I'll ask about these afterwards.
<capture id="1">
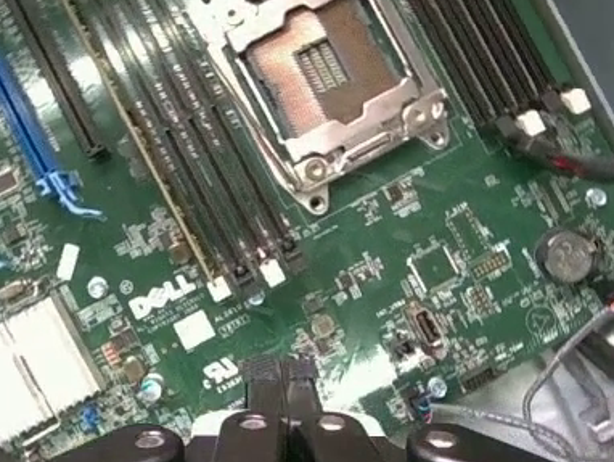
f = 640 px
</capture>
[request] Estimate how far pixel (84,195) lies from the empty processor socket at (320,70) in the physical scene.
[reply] approx. 107 millimetres
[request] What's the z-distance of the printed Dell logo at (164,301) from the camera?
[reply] approx. 250 millimetres
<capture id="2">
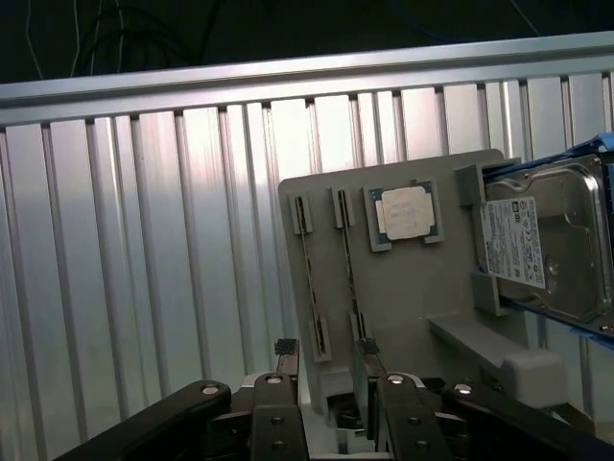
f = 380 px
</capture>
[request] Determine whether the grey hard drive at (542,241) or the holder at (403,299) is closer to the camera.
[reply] the grey hard drive
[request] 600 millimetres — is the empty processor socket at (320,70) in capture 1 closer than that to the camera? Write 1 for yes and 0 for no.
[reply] 1
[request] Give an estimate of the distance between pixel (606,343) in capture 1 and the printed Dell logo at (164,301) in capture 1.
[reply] approx. 186 millimetres
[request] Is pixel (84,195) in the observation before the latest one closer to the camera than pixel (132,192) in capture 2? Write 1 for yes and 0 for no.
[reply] 1
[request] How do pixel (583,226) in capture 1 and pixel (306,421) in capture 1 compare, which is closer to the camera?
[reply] pixel (306,421) in capture 1
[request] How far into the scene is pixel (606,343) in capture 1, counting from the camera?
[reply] approx. 282 millimetres
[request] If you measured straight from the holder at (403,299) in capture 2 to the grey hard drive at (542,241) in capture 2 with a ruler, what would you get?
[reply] approx. 129 millimetres
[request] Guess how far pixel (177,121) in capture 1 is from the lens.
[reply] approx. 248 millimetres
